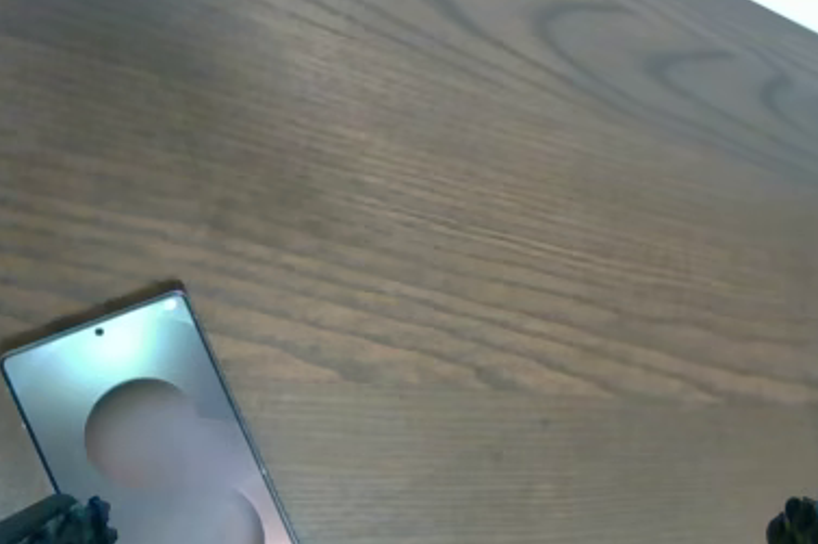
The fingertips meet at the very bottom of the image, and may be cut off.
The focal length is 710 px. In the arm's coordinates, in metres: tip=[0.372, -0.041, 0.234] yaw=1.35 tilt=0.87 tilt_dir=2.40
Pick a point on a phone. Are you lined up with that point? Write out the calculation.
Phone: at (163, 473)
Going straight down, the gripper lands at: (144, 499)
Offset right in the image ≈ 0.007 m
Offset up in the image ≈ 0.011 m
Image right, in the arm's axes = (cos(yaw), sin(yaw)) = (cos(1.35), sin(1.35)) = (0.219, 0.976)
Image up, in the arm's axes = (-sin(yaw), cos(yaw)) = (-0.976, 0.219)
Move = offset right * image right + offset up * image up = 0.007 * (0.219, 0.976) + 0.011 * (-0.976, 0.219) = (-0.009, 0.009) m
New position = tip + move = (0.372, -0.041) + (-0.009, 0.009) = (0.363, -0.032) m
Distance to move = sqrt((-0.009)^2 + 0.009^2) = 0.013 m
Lined up (within 0.02 m)? 0.013 < 0.02, so yes
